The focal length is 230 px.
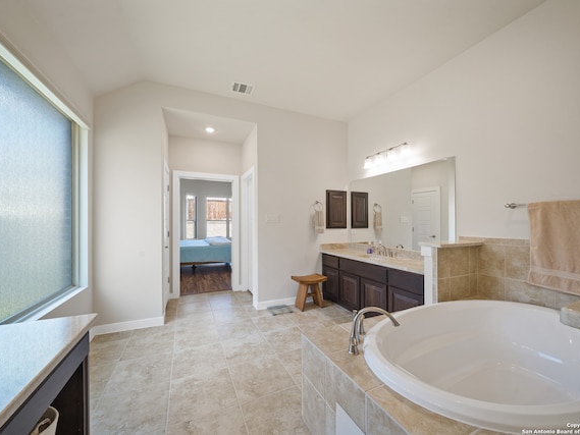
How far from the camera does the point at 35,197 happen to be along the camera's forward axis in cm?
163

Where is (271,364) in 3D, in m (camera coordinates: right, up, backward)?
(-0.16, -1.25, -1.98)

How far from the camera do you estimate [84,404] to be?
3.32ft

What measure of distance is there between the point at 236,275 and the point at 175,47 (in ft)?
10.5

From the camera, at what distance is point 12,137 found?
1431mm

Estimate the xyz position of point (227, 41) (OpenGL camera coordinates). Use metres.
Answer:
(-0.57, 1.60, -2.09)

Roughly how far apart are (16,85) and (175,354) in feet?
7.67

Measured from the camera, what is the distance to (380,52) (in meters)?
2.26

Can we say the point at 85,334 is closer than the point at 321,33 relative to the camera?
Yes

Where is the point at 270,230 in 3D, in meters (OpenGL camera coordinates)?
(-0.28, -0.19, -3.23)

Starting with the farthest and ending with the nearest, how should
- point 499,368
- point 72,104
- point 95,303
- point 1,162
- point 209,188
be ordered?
1. point 209,188
2. point 95,303
3. point 72,104
4. point 499,368
5. point 1,162

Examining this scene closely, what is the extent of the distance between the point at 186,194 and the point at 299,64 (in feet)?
19.8

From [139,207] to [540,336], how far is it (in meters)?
3.63

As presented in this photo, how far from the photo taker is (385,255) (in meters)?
3.09

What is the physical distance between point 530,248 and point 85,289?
383 cm

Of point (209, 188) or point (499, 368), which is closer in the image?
point (499, 368)

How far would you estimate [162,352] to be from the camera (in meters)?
2.12

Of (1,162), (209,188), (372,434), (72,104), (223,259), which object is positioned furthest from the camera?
(209,188)

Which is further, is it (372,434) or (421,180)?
(421,180)

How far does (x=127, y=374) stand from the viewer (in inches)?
71.2

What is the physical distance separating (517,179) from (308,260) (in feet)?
7.84

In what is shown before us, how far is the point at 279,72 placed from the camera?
8.36ft

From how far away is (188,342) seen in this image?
230 centimetres
